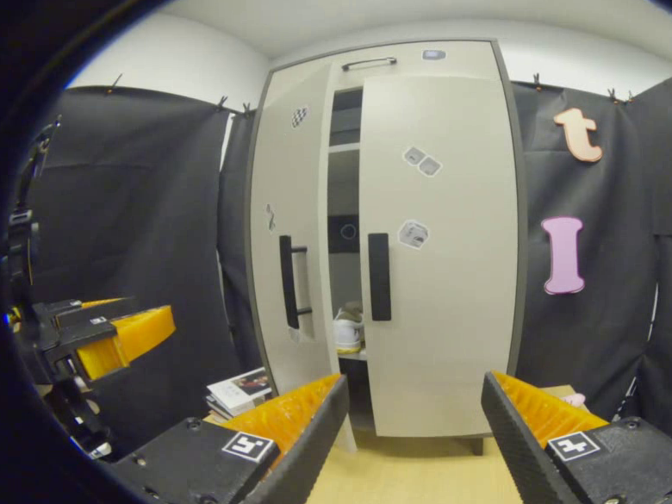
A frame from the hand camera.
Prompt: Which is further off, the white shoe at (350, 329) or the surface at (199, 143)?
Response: The surface at (199, 143)

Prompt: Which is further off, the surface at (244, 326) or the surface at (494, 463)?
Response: The surface at (244, 326)

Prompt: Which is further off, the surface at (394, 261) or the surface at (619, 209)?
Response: The surface at (619, 209)

